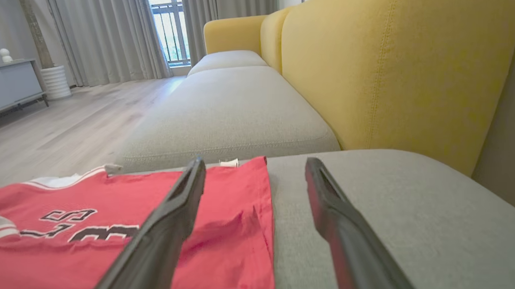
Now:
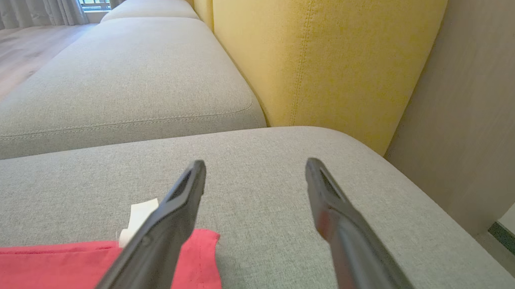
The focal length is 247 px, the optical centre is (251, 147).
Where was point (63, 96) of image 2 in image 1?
[178, 129]
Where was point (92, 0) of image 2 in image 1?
[176, 57]
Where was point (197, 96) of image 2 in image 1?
[280, 126]
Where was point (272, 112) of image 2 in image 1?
[347, 139]
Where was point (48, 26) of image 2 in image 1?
[142, 80]
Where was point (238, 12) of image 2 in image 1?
[309, 57]
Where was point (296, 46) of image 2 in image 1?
[371, 80]
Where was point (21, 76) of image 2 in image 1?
[124, 119]
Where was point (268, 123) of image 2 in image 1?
[342, 148]
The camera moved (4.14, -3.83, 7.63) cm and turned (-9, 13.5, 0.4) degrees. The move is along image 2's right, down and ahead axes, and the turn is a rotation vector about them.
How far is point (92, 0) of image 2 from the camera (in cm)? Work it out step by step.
Same point in image 1: (176, 57)
Lens distortion: small
Without the rotation = (176, 57) rotated by (9, -13.5, -0.4) degrees = (96, -3)
Shift in x = 96 - 92 = 4 px, too small to triangulate
Estimated depth ≈ 290.3 cm
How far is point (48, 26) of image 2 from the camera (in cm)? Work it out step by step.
Same point in image 1: (142, 80)
Lens distortion: too large to triangulate
Estimated depth ≈ 274.1 cm
